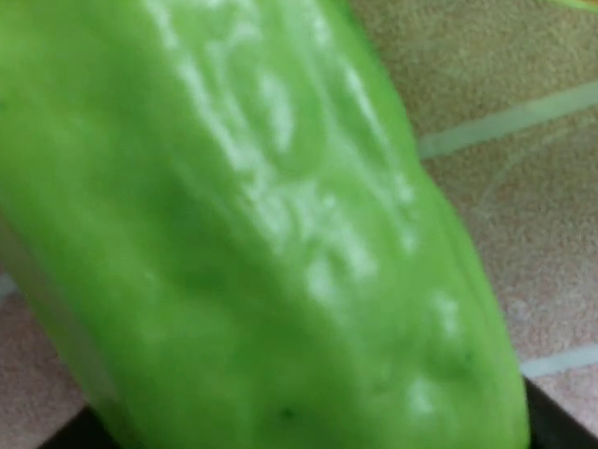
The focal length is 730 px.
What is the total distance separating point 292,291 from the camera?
7.1 cm

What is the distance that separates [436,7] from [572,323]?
2.11 inches

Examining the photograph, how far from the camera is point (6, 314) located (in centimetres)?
11.8

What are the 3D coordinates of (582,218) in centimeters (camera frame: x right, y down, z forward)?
(4.4, -0.1, 11.3)

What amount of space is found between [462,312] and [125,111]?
4.1cm

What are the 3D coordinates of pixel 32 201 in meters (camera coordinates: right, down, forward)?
(-0.025, -0.002, 0.071)

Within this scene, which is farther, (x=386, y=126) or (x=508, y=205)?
(x=508, y=205)

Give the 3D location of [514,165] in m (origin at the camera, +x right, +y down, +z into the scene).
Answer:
(0.033, -0.009, 0.112)

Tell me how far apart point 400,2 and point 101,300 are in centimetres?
6.3

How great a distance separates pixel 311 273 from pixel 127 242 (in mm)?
18

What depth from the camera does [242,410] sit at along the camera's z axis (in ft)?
0.244

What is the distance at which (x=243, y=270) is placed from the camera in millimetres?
71

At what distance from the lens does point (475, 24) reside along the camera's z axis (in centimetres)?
10.8

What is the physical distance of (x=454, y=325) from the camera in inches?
3.13

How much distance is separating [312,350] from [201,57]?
3.0cm

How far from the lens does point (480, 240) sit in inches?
4.48

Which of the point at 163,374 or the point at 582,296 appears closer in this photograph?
the point at 163,374

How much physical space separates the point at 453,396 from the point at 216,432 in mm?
25

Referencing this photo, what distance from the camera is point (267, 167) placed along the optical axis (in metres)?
0.071

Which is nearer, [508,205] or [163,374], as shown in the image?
[163,374]

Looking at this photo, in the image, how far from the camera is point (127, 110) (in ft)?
0.226
